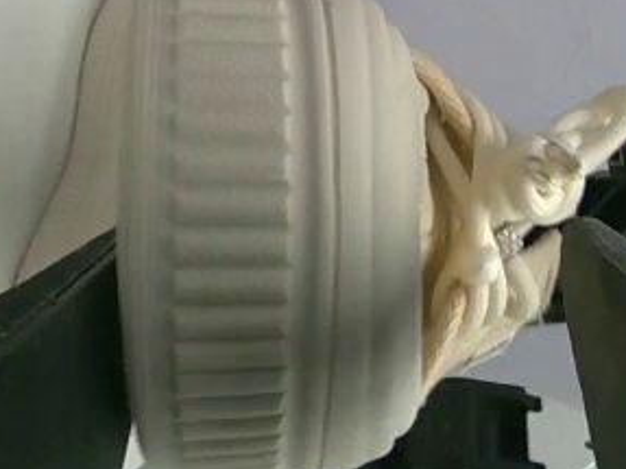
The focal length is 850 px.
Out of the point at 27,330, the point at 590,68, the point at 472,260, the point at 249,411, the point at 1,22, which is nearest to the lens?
the point at 27,330

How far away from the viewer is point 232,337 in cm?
11.9

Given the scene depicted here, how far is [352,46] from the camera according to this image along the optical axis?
12.2 cm

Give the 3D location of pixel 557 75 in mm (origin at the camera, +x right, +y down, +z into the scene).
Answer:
(226, -147, 768)

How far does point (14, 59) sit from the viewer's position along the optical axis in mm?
369

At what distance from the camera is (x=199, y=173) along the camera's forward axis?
0.114m

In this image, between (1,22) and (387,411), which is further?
(1,22)

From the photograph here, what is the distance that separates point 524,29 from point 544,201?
25.71 inches

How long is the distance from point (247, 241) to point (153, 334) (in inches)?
0.72

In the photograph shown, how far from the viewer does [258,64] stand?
11.7 centimetres

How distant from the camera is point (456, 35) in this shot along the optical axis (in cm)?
78.9

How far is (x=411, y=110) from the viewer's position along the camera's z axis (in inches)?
4.93

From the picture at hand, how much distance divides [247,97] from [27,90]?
0.288m

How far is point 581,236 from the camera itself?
13.6 centimetres

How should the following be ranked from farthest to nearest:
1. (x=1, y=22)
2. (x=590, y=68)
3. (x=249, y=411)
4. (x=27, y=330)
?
(x=590, y=68), (x=1, y=22), (x=249, y=411), (x=27, y=330)

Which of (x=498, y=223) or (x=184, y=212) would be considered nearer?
(x=184, y=212)

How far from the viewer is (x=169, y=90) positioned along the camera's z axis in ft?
0.379

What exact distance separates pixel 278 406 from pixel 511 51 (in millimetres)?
706

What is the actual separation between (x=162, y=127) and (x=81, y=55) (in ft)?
1.062

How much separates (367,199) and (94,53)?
0.326 m

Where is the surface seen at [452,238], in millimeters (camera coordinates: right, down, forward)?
(25, 1, 150)

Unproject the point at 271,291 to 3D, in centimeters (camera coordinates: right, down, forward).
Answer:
(-0.6, 0.7, 11.8)

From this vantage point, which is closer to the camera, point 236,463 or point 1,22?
point 236,463
